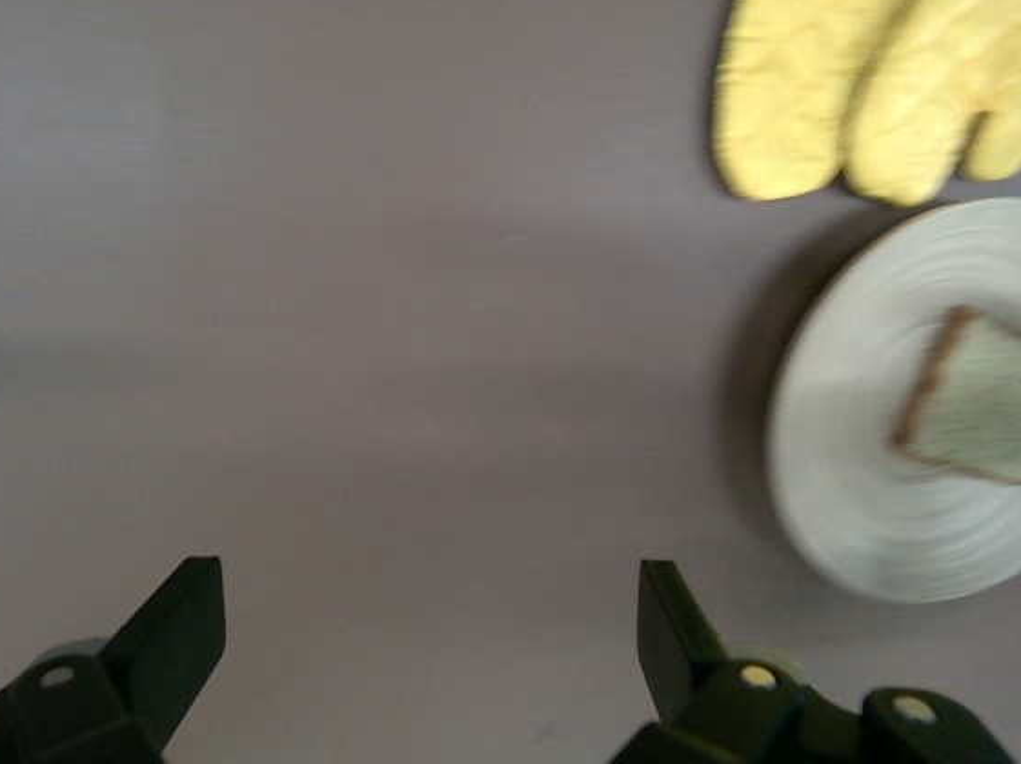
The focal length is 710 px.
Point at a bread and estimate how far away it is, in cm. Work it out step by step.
Location: (989, 410)
Opposite edges: (969, 473), (1006, 330)
Apparent size = sqrt((1006 - 969)^2 + (473 - 330)^2) = 148 px
Physical size ≈ 11.8 cm
Distance = focal length * physical size / apparent size = 710 * 11.8 / 148 = 56.6 cm
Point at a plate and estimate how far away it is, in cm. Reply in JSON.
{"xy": [850, 455], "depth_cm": 54.1}
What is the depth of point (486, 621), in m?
0.506
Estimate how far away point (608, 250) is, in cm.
46.7
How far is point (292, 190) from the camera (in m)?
0.419
